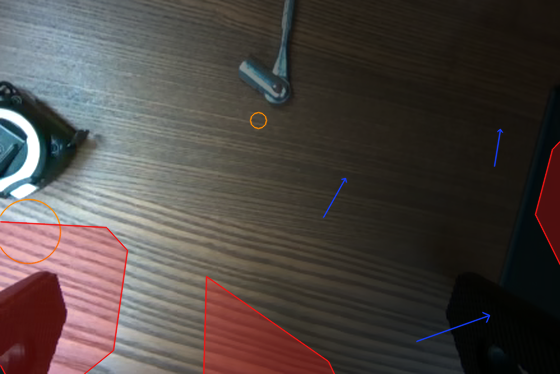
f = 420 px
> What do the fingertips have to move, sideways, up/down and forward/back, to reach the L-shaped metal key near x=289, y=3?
Right: 1.9 cm, up: 3.8 cm, forward: 20.6 cm.
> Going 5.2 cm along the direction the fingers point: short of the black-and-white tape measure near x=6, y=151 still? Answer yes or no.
Yes.
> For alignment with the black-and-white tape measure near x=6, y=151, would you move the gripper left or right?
Left.
